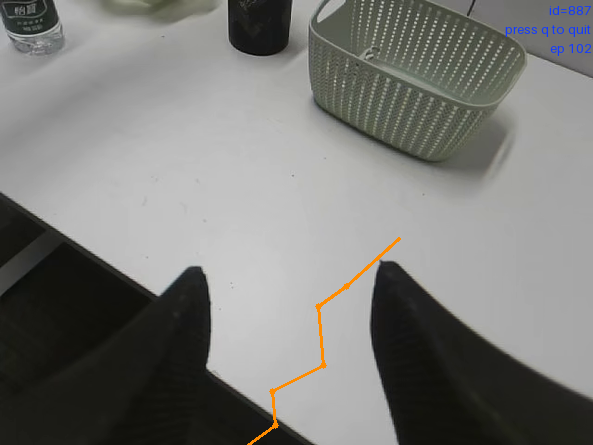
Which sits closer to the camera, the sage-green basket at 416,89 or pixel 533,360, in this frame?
Pixel 533,360

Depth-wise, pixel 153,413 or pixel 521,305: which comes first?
Pixel 153,413

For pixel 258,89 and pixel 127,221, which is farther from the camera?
Pixel 258,89

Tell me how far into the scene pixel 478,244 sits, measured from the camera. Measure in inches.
About 16.1 inches

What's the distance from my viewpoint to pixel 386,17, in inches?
About 20.7 inches

